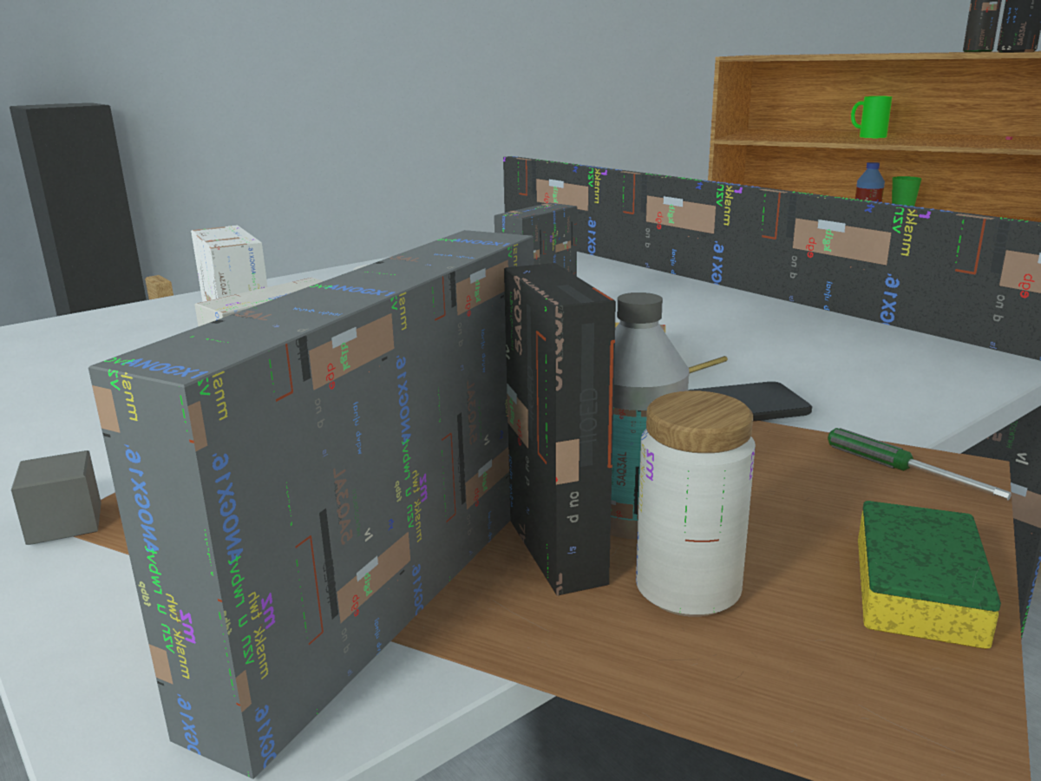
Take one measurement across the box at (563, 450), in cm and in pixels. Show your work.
Physical size: about 20.5 cm
Endpoints: (559, 265), (567, 592)
Size in the image = sqrt((567 - 559)^2 + (592 - 265)^2) = 327 px
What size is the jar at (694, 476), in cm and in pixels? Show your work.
Physical size: about 13.3 cm
Endpoints: (682, 615), (702, 392)
Size in the image = sqrt((702 - 682)^2 + (615 - 392)^2) = 224 px
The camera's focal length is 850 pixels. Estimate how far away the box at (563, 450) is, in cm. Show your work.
Depth = focal length * physical size / size in the image = 850 * 20.5 / 327 = 53.3 cm
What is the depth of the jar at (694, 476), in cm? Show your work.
Depth = focal length * physical size / size in the image = 850 * 13.3 / 224 = 50.5 cm
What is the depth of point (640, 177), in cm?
130.1
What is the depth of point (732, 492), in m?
0.48
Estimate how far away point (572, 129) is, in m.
3.44
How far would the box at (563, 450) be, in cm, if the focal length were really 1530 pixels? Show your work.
Depth = focal length * physical size / size in the image = 1530 * 20.5 / 327 = 95.9 cm
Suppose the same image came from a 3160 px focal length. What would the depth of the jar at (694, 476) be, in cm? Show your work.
Depth = focal length * physical size / size in the image = 3160 * 13.3 / 224 = 187.6 cm
